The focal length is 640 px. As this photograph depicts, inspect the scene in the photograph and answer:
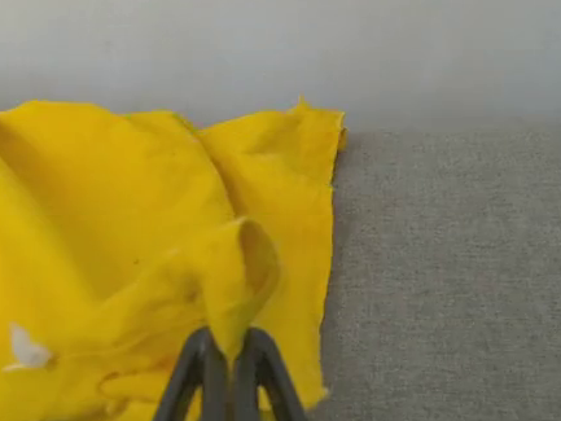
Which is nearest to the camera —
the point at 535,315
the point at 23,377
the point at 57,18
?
the point at 23,377

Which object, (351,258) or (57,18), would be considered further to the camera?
(57,18)

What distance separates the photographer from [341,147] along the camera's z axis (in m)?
0.349

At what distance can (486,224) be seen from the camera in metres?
0.298

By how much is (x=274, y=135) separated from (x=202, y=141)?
1.45 inches

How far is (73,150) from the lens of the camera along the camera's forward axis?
32.3cm

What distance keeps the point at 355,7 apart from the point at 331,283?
0.717 feet

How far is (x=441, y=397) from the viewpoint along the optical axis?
0.761 feet

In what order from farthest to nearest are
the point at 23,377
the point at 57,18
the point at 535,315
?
the point at 57,18 → the point at 535,315 → the point at 23,377

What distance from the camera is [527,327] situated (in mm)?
254

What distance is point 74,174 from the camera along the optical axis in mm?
313

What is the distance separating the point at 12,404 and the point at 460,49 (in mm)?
355

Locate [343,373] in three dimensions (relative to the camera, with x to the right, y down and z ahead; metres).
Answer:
(0.024, 0.062, 0.239)

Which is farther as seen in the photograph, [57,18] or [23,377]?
[57,18]

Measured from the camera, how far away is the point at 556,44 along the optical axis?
1.421 feet

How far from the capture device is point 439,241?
0.290m

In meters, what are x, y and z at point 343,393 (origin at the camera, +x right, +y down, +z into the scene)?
(0.023, 0.067, 0.233)

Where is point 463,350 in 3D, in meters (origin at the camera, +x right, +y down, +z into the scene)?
(0.069, 0.054, 0.246)

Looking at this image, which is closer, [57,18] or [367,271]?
[367,271]

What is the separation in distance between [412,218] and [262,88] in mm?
204

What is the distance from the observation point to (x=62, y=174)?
313 millimetres

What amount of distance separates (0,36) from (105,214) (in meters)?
0.237

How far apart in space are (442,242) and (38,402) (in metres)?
0.182
